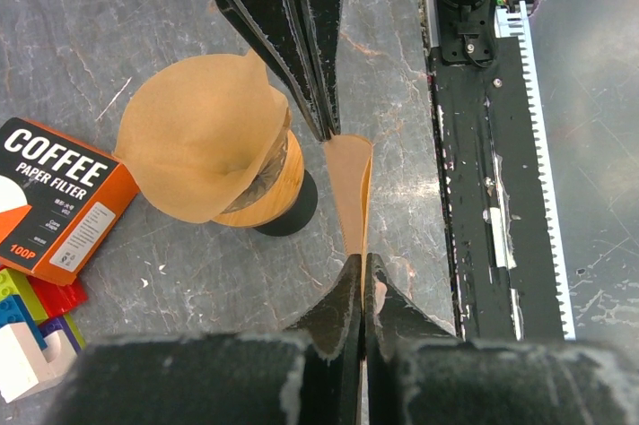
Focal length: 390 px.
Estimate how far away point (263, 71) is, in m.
0.25
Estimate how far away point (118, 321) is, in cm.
43.7
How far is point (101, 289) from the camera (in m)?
0.44
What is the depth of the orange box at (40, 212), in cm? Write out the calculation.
Actual size ≈ 14.3 cm
Edge pixels: (15, 268), (74, 138)
Apparent size = √((74 − 15)² + (268 − 138)²) = 143 px
Depth = focal length × actual size ÷ apparent size = 390 × 14.3 ÷ 143 = 39.0 cm
